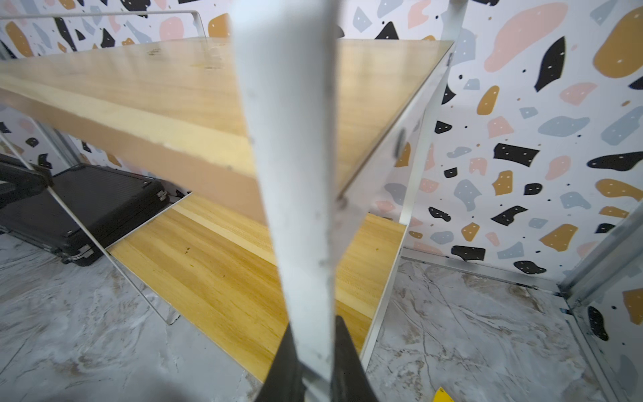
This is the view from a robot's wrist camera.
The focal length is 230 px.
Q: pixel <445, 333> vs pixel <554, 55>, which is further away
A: Pixel <445, 333>.
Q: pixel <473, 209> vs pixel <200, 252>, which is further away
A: Pixel <473, 209>.
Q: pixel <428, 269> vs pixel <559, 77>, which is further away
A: Pixel <428, 269>.
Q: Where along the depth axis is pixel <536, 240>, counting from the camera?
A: ~378 millimeters.
